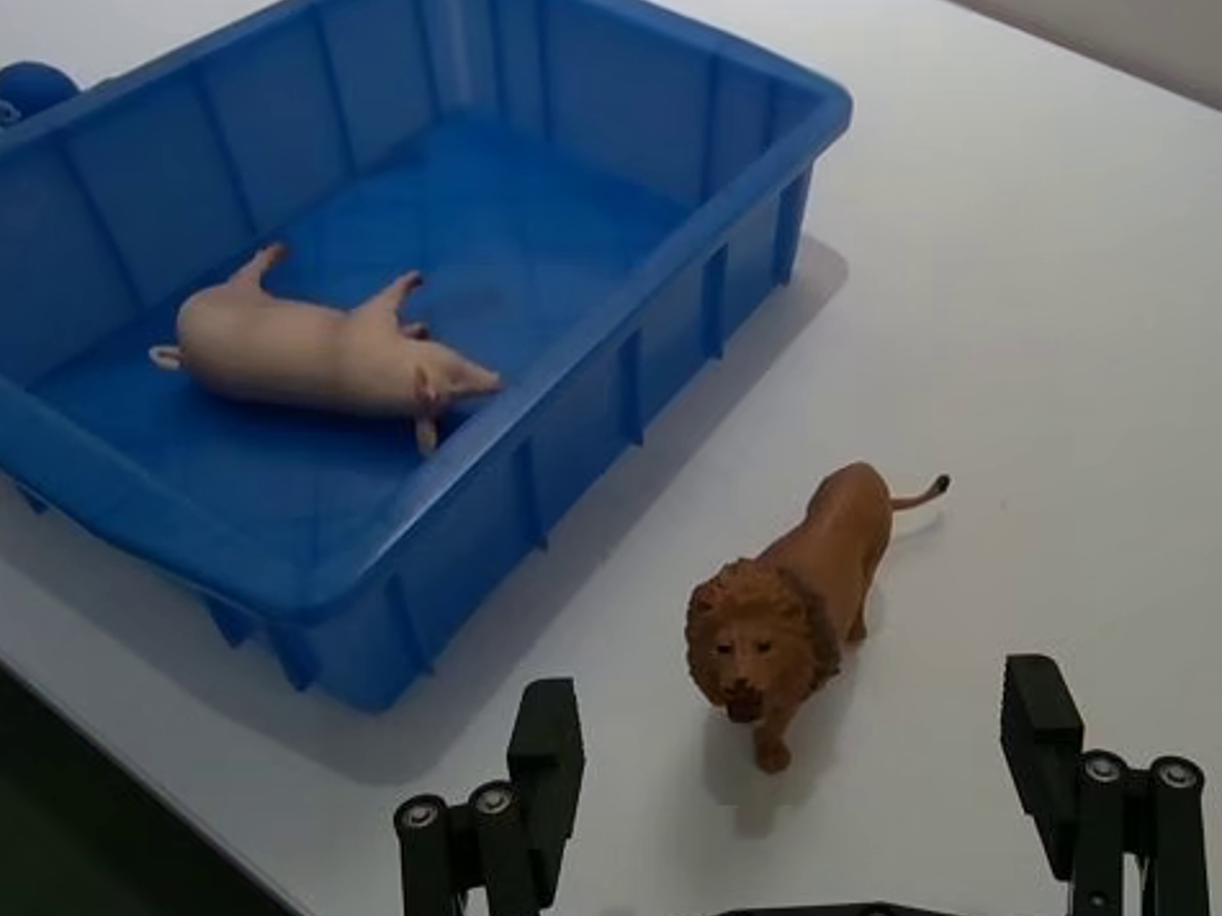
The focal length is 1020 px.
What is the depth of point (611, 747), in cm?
26.0
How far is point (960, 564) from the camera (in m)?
0.309
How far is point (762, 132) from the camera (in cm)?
35.7
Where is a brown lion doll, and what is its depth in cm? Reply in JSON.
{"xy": [770, 623], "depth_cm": 21.1}
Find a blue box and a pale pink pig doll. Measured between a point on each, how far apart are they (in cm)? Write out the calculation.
Blue box: at (587, 160), depth ≈ 40.9 cm
Pale pink pig doll: at (255, 346), depth ≈ 29.2 cm
Gap across the image ≈ 11.5 cm
Depth gap = 40.9 - 29.2 = 11.7 cm
Straight-line distance = √(gap across the image² + depth gap²) = √(11.5² + 11.7²) = 16.4 cm
